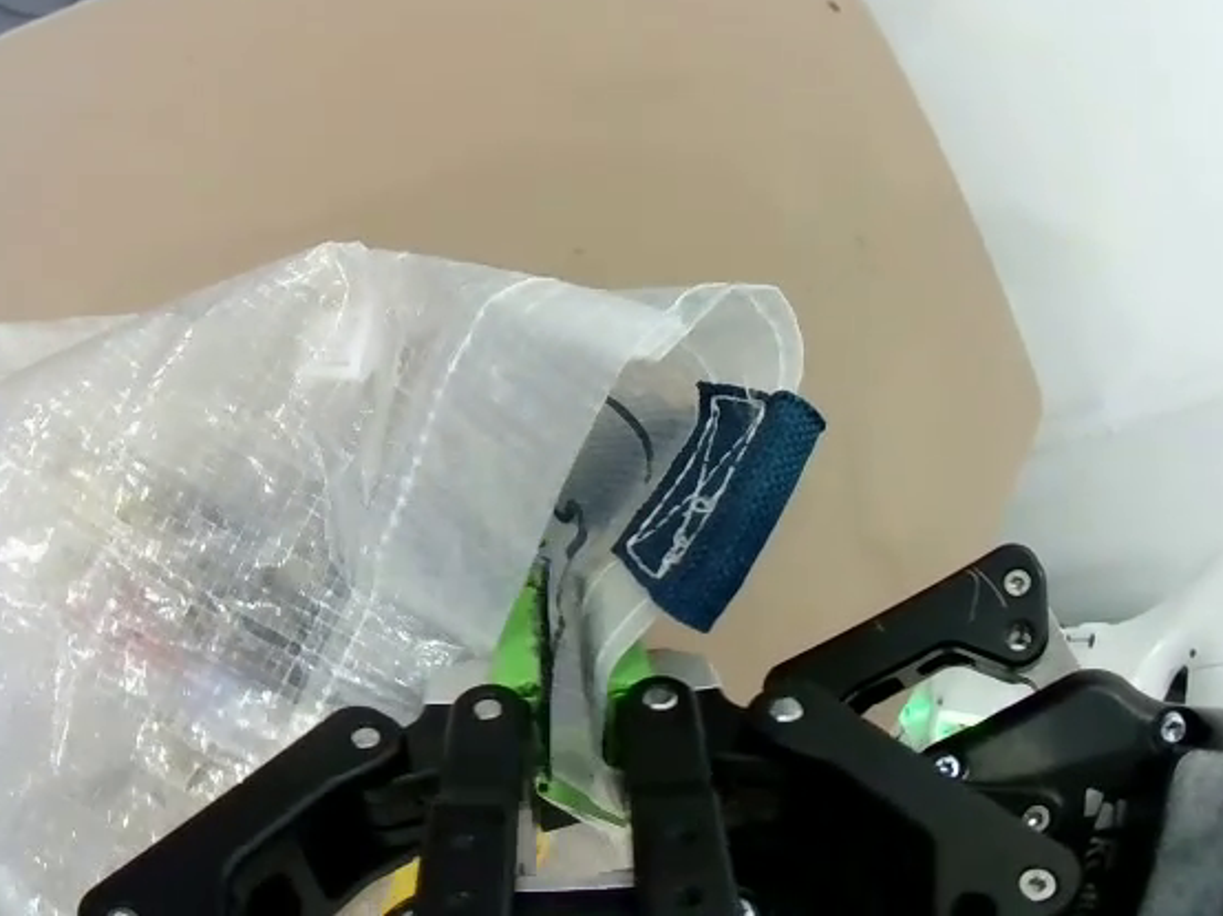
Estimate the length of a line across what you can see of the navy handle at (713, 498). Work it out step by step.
Physical span ~ 4.0 cm
Opposite edges: (658, 606), (769, 393)
Span in pixels = sqrt((769 - 658)**2 + (606 - 393)**2) = 240 px
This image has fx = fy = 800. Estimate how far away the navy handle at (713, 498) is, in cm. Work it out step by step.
Depth = focal length * physical span / span in pixels = 800 * 4.0 / 240 = 13.3 cm
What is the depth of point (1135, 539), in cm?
113.6
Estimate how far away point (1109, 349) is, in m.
1.05
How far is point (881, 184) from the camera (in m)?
0.59
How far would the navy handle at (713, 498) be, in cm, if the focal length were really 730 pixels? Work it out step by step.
Depth = focal length * physical span / span in pixels = 730 * 4.0 / 240 = 12.2 cm
